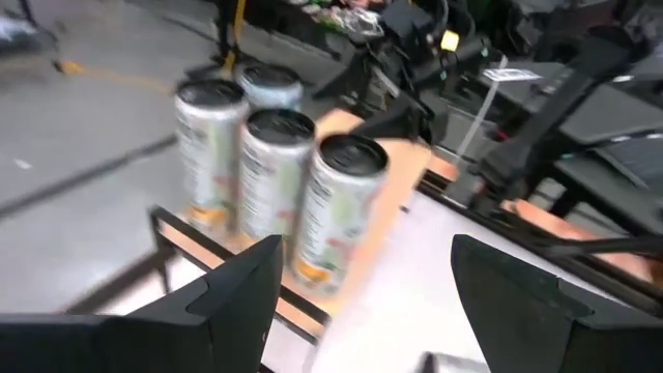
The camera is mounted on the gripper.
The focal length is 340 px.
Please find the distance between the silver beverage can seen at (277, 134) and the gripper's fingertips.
approx. 15.8cm
